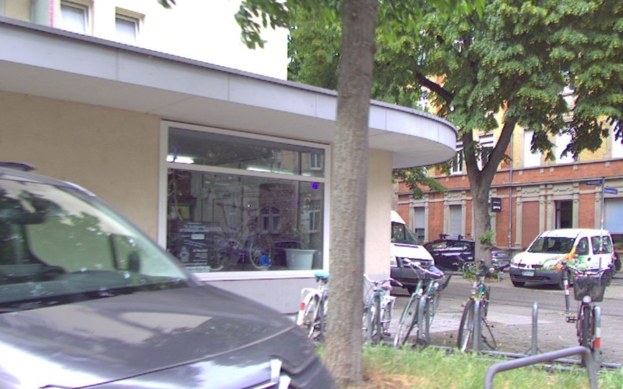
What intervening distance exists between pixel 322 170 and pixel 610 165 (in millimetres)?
23196

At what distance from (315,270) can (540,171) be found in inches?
1001

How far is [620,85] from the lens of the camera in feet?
60.1

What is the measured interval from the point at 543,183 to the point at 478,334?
26.7 meters

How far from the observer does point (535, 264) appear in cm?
1831

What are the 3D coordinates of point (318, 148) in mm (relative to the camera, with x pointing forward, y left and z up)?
(11515, -106, 810)

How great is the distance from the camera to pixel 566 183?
31753 mm

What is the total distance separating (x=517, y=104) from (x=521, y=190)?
57.9ft

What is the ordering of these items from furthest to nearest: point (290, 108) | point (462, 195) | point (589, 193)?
1. point (462, 195)
2. point (589, 193)
3. point (290, 108)

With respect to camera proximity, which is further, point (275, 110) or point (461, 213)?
point (461, 213)

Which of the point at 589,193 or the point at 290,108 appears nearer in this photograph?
the point at 290,108

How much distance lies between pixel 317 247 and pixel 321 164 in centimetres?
145

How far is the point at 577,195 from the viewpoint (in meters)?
31.2

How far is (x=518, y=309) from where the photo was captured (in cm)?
1290

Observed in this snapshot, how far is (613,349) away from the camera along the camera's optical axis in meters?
7.80

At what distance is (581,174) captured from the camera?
31177 mm

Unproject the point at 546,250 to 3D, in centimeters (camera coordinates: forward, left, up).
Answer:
(1901, -707, -167)

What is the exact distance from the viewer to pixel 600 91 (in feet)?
55.0

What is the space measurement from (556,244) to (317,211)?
466 inches

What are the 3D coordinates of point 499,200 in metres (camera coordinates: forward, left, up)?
(34.76, -10.30, -0.38)

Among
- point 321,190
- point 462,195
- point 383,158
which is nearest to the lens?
point 321,190

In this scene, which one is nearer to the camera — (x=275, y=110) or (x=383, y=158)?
(x=275, y=110)

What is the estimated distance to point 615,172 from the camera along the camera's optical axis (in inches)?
1171
